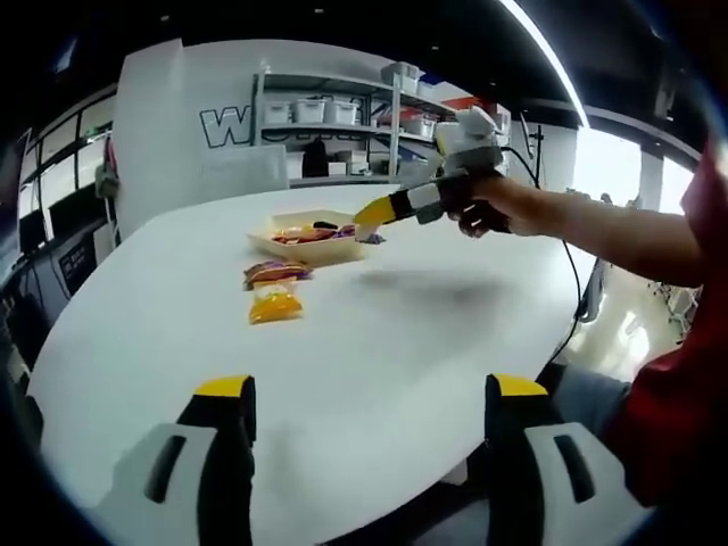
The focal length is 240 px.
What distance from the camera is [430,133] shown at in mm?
2770

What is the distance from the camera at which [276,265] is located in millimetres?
288

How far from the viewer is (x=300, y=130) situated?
6.921 feet

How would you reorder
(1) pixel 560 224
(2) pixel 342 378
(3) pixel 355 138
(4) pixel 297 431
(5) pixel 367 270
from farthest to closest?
(3) pixel 355 138 → (5) pixel 367 270 → (1) pixel 560 224 → (2) pixel 342 378 → (4) pixel 297 431

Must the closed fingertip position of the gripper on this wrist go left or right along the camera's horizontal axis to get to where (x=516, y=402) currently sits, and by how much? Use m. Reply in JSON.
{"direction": "right", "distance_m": 0.061}

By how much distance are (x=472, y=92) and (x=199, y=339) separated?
4.94 metres

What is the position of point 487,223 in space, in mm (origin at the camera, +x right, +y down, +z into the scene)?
(145, -62, 265)

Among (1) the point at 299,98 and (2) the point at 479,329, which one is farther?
(1) the point at 299,98

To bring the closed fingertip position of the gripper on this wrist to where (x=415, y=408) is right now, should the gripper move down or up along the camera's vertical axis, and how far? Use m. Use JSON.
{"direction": "down", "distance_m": 0.042}

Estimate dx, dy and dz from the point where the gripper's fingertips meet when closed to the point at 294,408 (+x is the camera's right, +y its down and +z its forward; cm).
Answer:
(-4.8, 4.0, 1.4)

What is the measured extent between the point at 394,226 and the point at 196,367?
466 millimetres

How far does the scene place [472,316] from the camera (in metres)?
0.24

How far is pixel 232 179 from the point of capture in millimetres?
985

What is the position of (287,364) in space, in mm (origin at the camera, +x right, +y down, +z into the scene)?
(-65, 72, 174)

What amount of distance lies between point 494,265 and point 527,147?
187.4 centimetres

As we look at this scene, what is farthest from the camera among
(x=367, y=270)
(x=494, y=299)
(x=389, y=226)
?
(x=389, y=226)

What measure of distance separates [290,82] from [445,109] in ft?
7.11

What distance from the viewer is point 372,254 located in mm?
382

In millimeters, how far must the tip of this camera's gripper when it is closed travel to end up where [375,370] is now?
57

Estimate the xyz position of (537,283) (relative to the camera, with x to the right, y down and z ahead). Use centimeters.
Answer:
(26.9, 1.6, 31.6)

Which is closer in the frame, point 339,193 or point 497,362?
point 497,362

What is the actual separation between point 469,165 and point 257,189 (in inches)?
43.59

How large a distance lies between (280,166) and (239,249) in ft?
2.98

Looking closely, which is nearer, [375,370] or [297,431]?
[297,431]

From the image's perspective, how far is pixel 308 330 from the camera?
0.700ft

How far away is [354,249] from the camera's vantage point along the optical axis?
36.5 cm

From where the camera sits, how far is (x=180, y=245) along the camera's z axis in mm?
404
